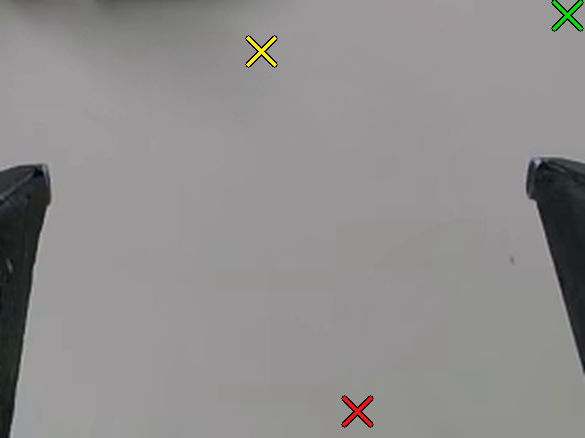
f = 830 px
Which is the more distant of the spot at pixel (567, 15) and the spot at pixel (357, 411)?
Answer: The more distant is the spot at pixel (567, 15).
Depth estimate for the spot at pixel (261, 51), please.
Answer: Estimated at 31.6 cm.
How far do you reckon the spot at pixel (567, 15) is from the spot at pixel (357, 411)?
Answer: Close to 21.1 cm.
